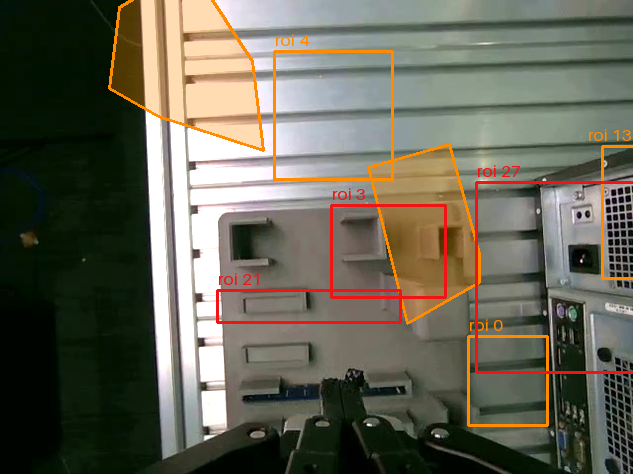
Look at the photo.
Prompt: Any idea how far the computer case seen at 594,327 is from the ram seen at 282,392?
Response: 9.9 in.

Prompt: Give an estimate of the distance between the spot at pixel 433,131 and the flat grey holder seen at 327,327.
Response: 8.1 in.

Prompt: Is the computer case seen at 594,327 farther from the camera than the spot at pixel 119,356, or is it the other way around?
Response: The spot at pixel 119,356.

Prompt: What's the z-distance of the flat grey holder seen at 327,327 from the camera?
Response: 13.7 in.

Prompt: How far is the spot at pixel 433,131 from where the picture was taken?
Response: 14.2 in.

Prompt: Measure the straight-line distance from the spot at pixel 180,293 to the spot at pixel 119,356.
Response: 37.8 in.

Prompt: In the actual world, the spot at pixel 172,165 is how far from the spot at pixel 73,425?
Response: 45.2 in.

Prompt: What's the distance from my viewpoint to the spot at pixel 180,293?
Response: 13.9 in.

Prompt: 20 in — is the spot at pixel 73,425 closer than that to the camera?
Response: No.

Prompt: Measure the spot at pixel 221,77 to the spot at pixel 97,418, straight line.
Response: 45.9 in.

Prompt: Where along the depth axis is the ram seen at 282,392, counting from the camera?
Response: 12.9 in.

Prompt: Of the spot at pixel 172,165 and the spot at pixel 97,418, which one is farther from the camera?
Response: The spot at pixel 97,418.

